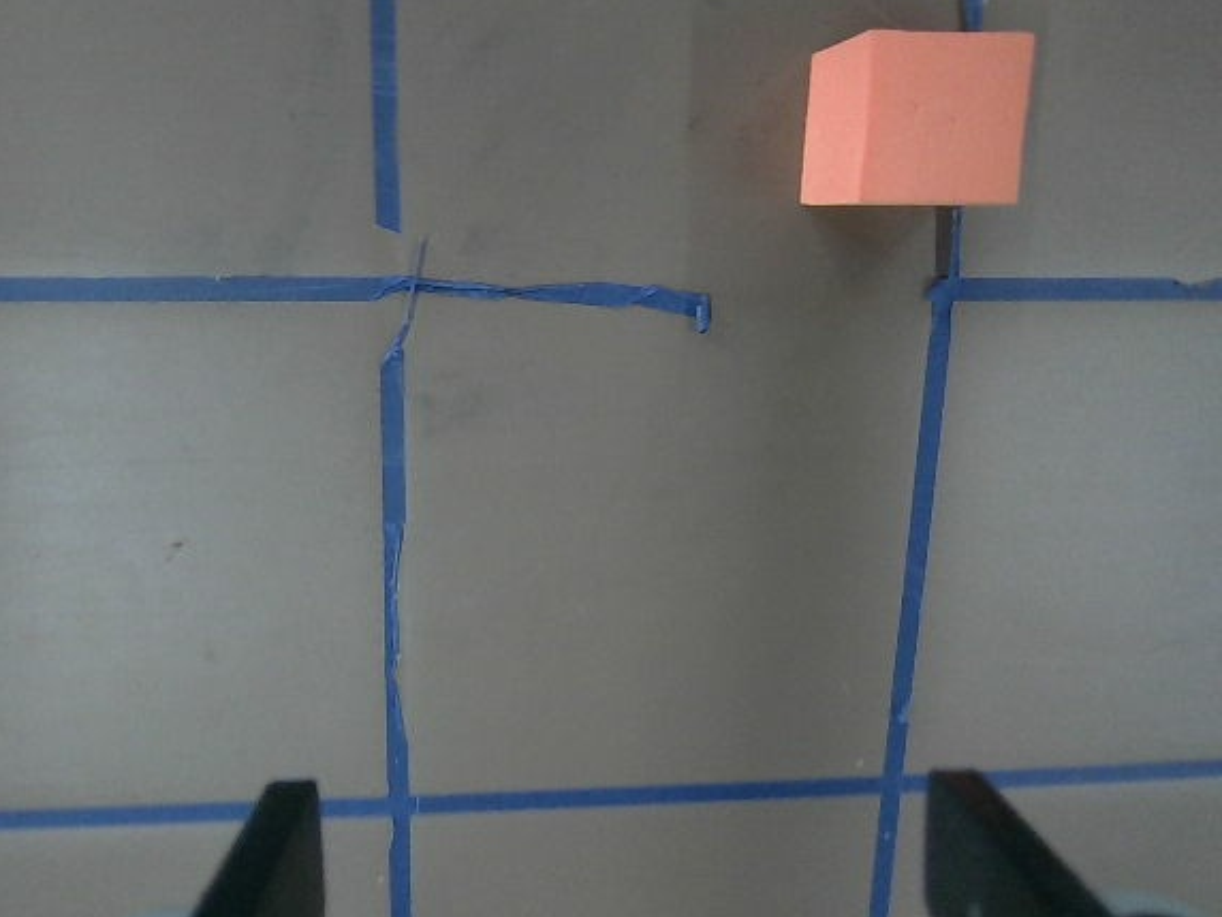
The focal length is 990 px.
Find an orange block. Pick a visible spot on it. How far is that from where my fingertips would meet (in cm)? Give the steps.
Where the fingertips would meet: at (616, 799), depth ≈ 16.0 cm
Orange block: at (915, 118), depth ≈ 35.0 cm
Forward = object depth − fingertip depth = 35.0 − 16.0 = 19.0 cm
Right of the fingertips ≈ 12.0 cm
Down from the fingertips ≈ -17.2 cm
Straight-line distance = √(forward² + right² + down²) = √(19.0² + 12.0² + (-17.2)²) = 28.3 cm
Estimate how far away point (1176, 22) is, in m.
0.41
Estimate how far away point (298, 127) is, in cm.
39.2
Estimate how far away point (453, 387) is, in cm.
42.0
